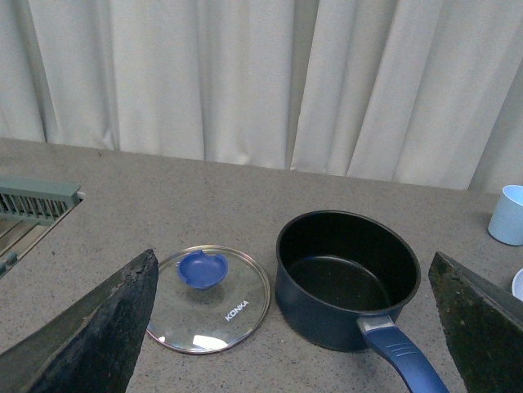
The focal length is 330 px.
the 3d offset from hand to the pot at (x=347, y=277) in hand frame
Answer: Right 11.3 cm, down 25.8 cm, forward 26.7 cm.
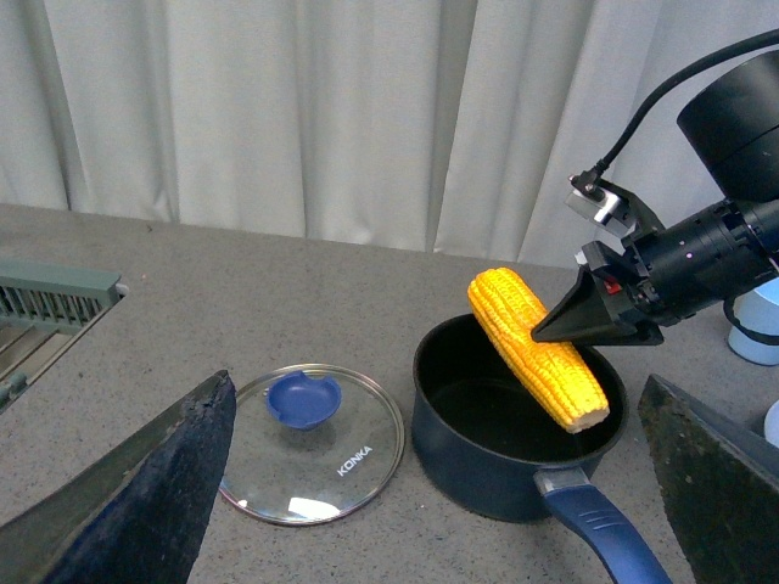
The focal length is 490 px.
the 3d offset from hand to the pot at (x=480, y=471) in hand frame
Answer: Right 5.5 cm, down 21.1 cm, forward 15.9 cm.
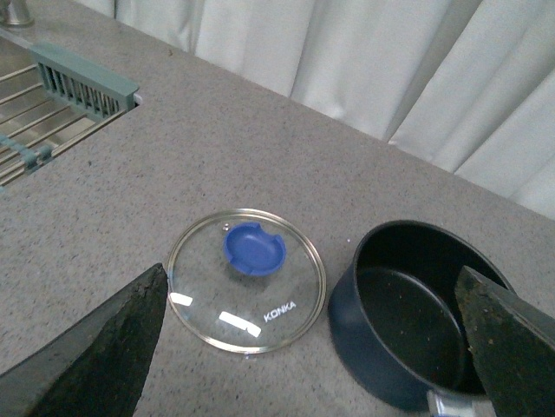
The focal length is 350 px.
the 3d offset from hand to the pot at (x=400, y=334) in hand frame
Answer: Right 12.0 cm, down 22.4 cm, forward 17.2 cm.
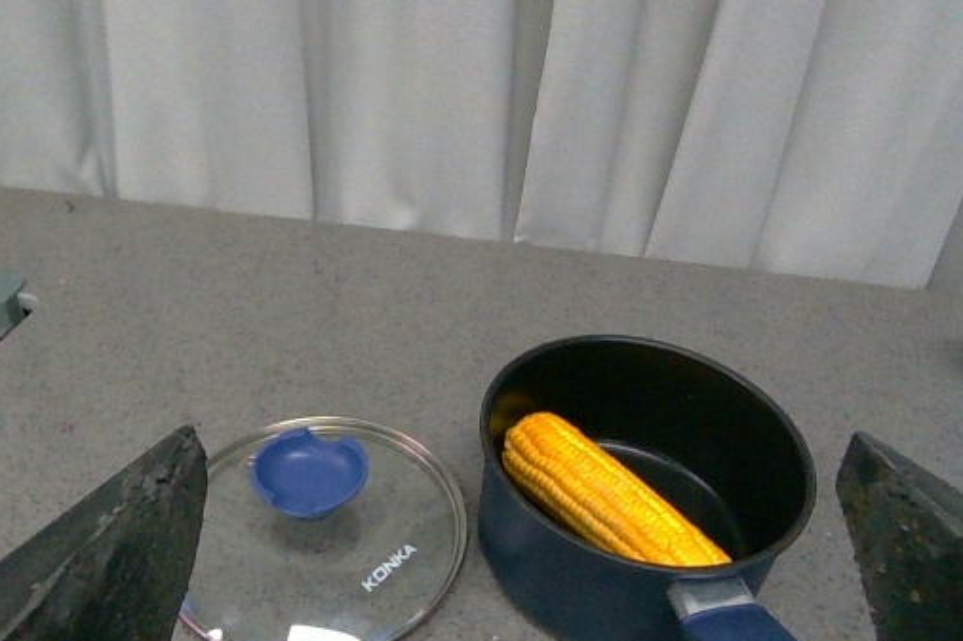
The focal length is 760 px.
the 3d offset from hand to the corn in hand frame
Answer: Right 5.1 cm, down 21.1 cm, forward 23.9 cm.
